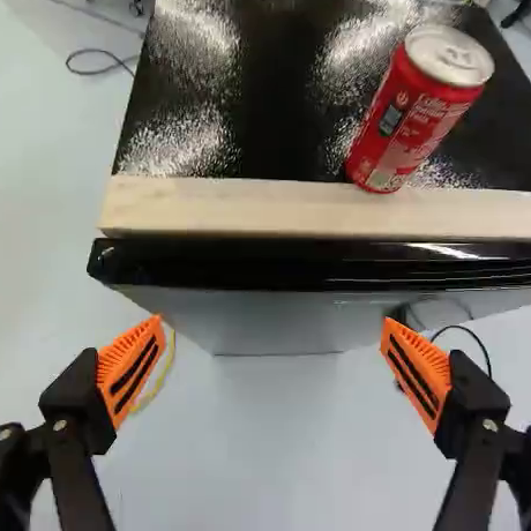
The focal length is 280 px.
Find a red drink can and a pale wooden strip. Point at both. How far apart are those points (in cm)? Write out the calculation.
Red drink can: pixel (421, 109), depth ≈ 16.6 cm
Pale wooden strip: pixel (330, 211), depth ≈ 23.4 cm
Gap in the image plane ≈ 6.4 cm
Depth gap = 23.4 − 16.6 = 6.8 cm
Straight-line distance = √(gap in the image plane² + depth gap²) = √(6.4² + 6.8²) = 9.3 cm
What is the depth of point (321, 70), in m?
0.314
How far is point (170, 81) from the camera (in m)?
0.286
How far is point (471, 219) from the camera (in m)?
0.245
